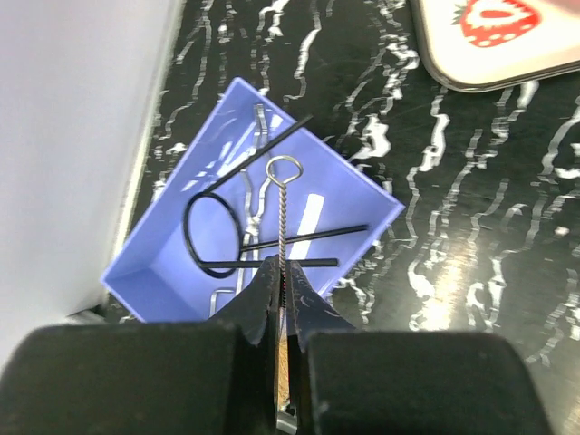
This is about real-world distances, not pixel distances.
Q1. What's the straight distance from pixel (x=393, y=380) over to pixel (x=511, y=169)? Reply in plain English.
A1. The distance is about 32.1 cm.

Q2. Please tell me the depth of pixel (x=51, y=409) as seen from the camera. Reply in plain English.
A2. The depth is 2.9 cm.

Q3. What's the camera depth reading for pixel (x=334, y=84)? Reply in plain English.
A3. It's about 33.5 cm away.

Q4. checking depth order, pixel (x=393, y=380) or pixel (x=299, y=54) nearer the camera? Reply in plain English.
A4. Pixel (x=393, y=380) is in front.

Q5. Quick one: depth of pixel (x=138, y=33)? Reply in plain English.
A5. Approximately 36.6 cm.

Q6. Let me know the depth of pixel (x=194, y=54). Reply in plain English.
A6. Roughly 37.2 cm.

